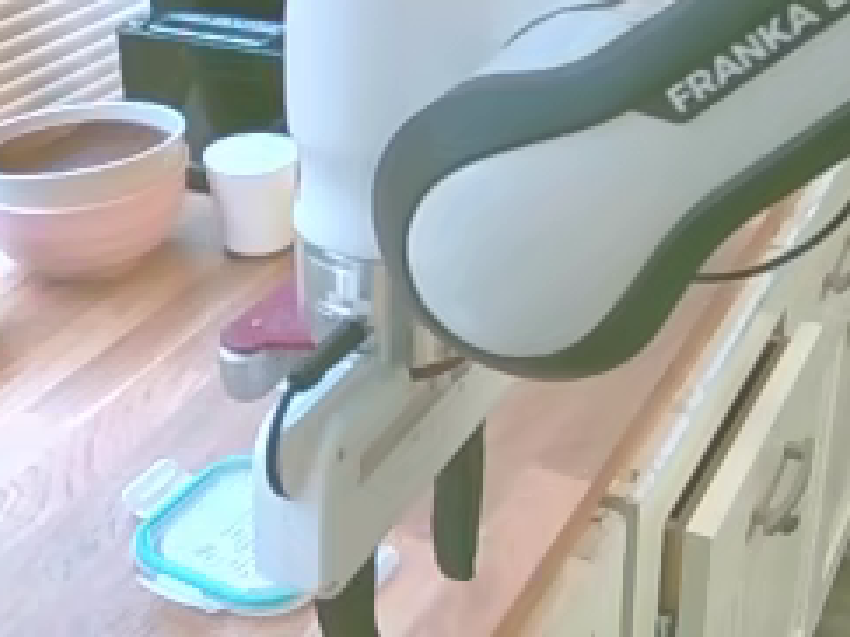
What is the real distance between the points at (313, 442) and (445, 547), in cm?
19.4
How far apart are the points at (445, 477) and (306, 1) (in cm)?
26.6
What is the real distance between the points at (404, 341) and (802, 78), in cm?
21.8
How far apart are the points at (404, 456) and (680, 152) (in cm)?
23.3
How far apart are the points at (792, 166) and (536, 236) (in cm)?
7.2
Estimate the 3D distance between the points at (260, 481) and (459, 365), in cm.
10.0
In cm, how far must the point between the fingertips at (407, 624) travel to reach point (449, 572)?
4.1
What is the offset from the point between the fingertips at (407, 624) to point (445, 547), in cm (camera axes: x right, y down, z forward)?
2.1, -3.2, 2.2
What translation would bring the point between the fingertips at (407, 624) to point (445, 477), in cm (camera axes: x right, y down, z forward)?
1.9, -7.0, 0.4
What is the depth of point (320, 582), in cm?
53.7
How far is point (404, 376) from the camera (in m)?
0.560
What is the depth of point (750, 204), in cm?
38.4
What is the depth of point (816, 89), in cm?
36.6
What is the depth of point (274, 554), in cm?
54.1
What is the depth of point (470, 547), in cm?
68.4
